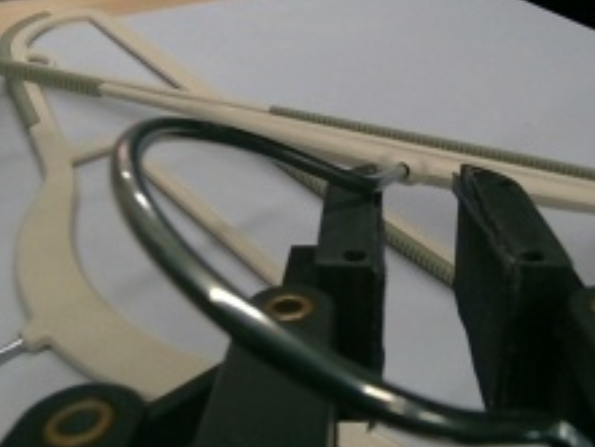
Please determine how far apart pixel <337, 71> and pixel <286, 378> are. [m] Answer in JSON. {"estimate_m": 0.293}
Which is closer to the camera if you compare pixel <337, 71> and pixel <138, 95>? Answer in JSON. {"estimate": "pixel <138, 95>"}
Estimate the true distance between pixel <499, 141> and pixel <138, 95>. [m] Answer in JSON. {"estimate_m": 0.180}
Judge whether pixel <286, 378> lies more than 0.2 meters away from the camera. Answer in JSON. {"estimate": false}
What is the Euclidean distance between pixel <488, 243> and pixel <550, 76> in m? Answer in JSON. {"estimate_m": 0.333}
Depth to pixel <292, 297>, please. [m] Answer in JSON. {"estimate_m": 0.076}
